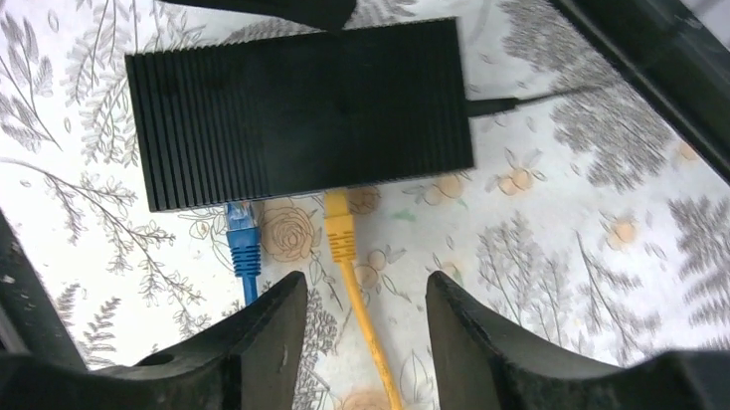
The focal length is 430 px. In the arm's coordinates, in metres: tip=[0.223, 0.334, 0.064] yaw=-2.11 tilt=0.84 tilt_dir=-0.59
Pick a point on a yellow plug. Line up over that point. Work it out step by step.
Yellow plug: pixel (338, 227)
Spot straight below the gripper: (360, 260)
Gap right in the picture ≈ -0.010 m
Gap up in the picture ≈ 0.017 m
Picture right, in the arm's axes = (cos(yaw), sin(yaw)) = (cos(-2.11), sin(-2.11)) = (-0.513, -0.858)
Picture up, in the arm's axes = (-sin(yaw), cos(yaw)) = (0.858, -0.513)
Move = gap right × picture right + gap up × picture up = -0.010 × (-0.513, -0.858) + 0.017 × (0.858, -0.513) = (0.020, 0.000) m
Target = tip + move = (0.223, 0.334) + (0.020, 0.000) = (0.243, 0.334) m
Length of the move = √(0.020² + 0.000²) = 0.02000 m
Lined up to begin with (within 0.02 m)? 0.02000 ≥ 0.02, so no
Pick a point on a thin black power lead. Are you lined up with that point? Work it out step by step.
Thin black power lead: pixel (520, 104)
Spot straight below the gripper: (360, 260)
Gap right in the picture ≈ 0.079 m
Gap up in the picture ≈ 0.076 m
Picture right, in the arm's axes = (cos(yaw), sin(yaw)) = (cos(-2.11), sin(-2.11)) = (-0.513, -0.858)
Picture up, in the arm's axes = (-sin(yaw), cos(yaw)) = (0.858, -0.513)
Move = gap right × picture right + gap up × picture up = 0.079 × (-0.513, -0.858) + 0.076 × (0.858, -0.513) = (0.025, -0.107) m
Target = tip + move = (0.223, 0.334) + (0.025, -0.107) = (0.248, 0.227) m
Length of the move = √(0.025² + (-0.107)²) = 0.110 m
Lined up (within 0.02 m)? 0.110 ≥ 0.02, so no
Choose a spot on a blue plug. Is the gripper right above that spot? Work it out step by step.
Blue plug: pixel (243, 237)
Spot straight below the gripper: (360, 260)
Gap right in the picture ≈ -0.053 m
Gap up in the picture ≈ 0.013 m
Picture right, in the arm's axes = (cos(yaw), sin(yaw)) = (cos(-2.11), sin(-2.11)) = (-0.513, -0.858)
Picture up, in the arm's axes = (-sin(yaw), cos(yaw)) = (0.858, -0.513)
Move = gap right × picture right + gap up × picture up = -0.053 × (-0.513, -0.858) + 0.013 × (0.858, -0.513) = (0.038, 0.039) m
Target = tip + move = (0.223, 0.334) + (0.038, 0.039) = (0.261, 0.373) m
Length of the move = √(0.038² + 0.039²) = 0.054 m
Lined up (within 0.02 m)? 0.054 ≥ 0.02, so no
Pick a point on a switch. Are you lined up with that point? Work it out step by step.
Switch: pixel (300, 107)
Spot straight below the gripper: (360, 260)
Gap right in the picture ≈ -0.026 m
Gap up in the picture ≈ 0.067 m
Picture right, in the arm's axes = (cos(yaw), sin(yaw)) = (cos(-2.11), sin(-2.11)) = (-0.513, -0.858)
Picture up, in the arm's axes = (-sin(yaw), cos(yaw)) = (0.858, -0.513)
Move = gap right × picture right + gap up × picture up = -0.026 × (-0.513, -0.858) + 0.067 × (0.858, -0.513) = (0.071, -0.012) m
Target = tip + move = (0.223, 0.334) + (0.071, -0.012) = (0.294, 0.322) m
Length of the move = √(0.071² + (-0.012)²) = 0.072 m
Lined up (within 0.02 m)? 0.072 ≥ 0.02, so no
